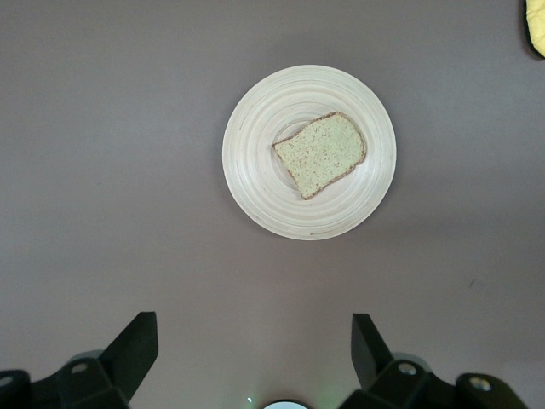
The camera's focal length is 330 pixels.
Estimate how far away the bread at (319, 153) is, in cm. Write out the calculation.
True span ~ 14.3 cm
Edge pixels: (288, 173), (359, 130)
Span in the image = sqrt((359 - 288)**2 + (173 - 130)**2) = 83 px
Distance from the camera = focal length * true span / span in the image = 330 * 14.3 / 83 = 56.9 cm
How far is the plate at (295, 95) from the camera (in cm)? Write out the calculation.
True span ~ 29.9 cm
Edge pixels: (309, 66), (309, 239)
Span in the image = 239 - 66 = 173 px
Distance from the camera = focal length * true span / span in the image = 330 * 29.9 / 173 = 57.0 cm
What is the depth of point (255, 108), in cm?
57.8
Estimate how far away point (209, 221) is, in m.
0.649
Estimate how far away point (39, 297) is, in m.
0.699
